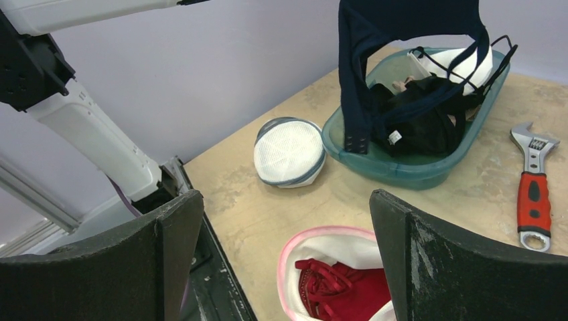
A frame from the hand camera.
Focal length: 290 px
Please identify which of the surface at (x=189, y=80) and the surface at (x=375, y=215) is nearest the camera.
the surface at (x=375, y=215)
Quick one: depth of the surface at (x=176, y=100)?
approx. 74.6 centimeters
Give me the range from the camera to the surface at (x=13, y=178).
approx. 62.0 centimeters
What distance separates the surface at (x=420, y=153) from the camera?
approx. 50.0 centimeters
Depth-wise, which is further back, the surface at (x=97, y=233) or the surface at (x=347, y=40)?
the surface at (x=97, y=233)
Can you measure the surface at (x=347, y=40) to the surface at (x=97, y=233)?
approx. 71.1 centimeters
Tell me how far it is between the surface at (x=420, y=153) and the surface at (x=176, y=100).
approx. 59.0 centimeters
